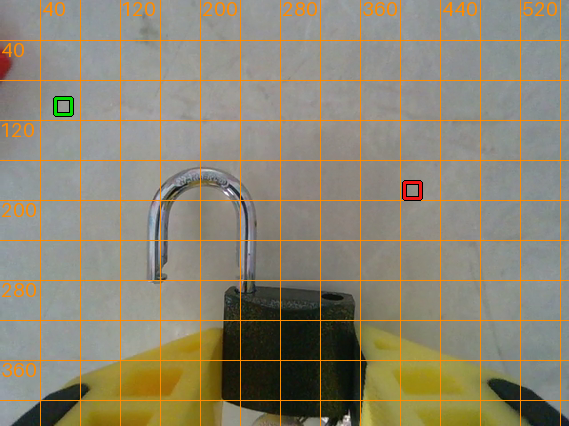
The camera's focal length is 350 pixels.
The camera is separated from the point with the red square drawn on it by 3.5 inches.
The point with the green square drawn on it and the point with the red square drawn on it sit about 4.0 inches from each other.
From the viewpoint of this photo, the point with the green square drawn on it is 4.0 inches away.
